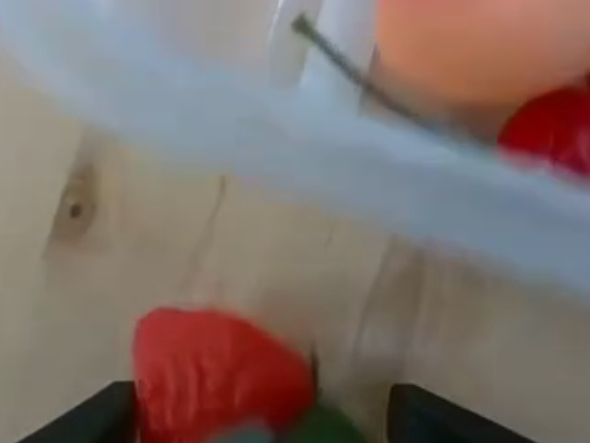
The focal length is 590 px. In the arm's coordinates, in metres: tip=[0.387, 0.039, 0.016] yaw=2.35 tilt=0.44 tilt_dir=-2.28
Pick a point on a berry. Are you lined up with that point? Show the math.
Berry: at (217, 394)
Where the gripper would land: (265, 407)
Error right in the picture ≈ -0.009 m
Error up in the picture ≈ 0.003 m
Picture right, in the arm's axes = (cos(yaw), sin(yaw)) = (cos(2.35), sin(2.35)) = (-0.703, 0.711)
Picture up, in the arm's axes = (-sin(yaw), cos(yaw)) = (-0.711, -0.703)
Move = error right × picture right + error up × picture up = -0.009 × (-0.703, 0.711) + 0.003 × (-0.711, -0.703) = (0.004, -0.009) m
Goal = tip + move = (0.387, 0.039) + (0.004, -0.009) = (0.391, 0.030) m
Distance to move = √(0.004² + (-0.009)²) = 0.010 m
Lined up (within 0.02 m)? 0.010 < 0.02, so yes
